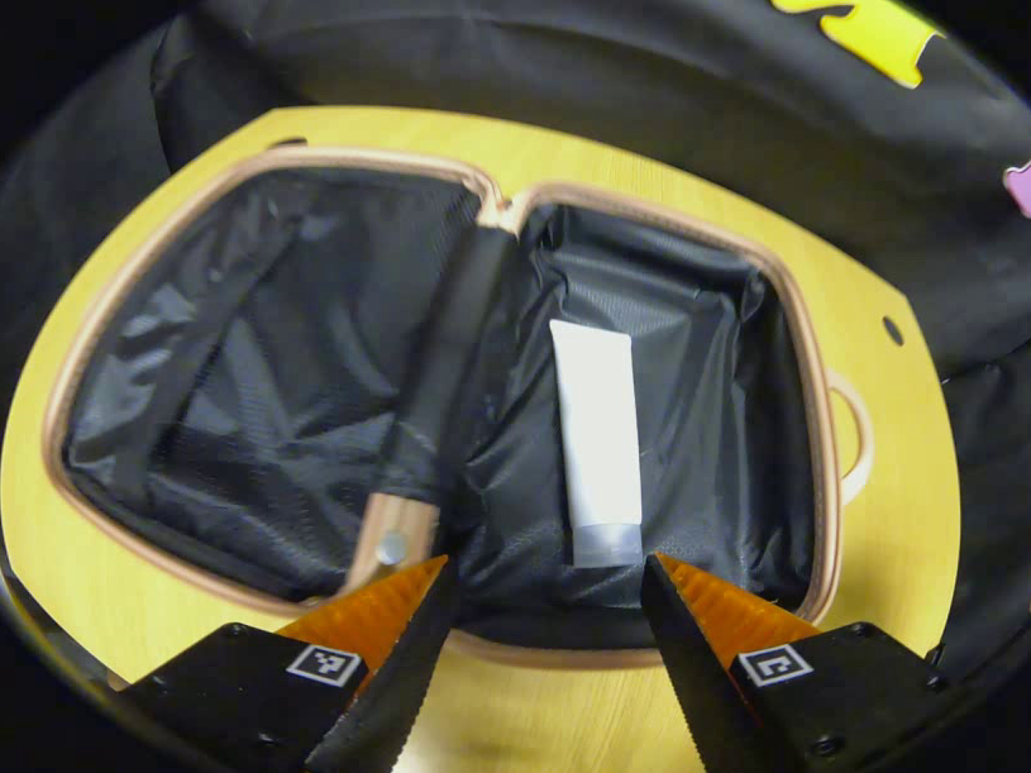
Teleop here, how wide is the white tube so I can set the jaws?
Answer: 43 millimetres
Tell me how far into the scene the white tube sits, measured from the camera.
Answer: 252 millimetres
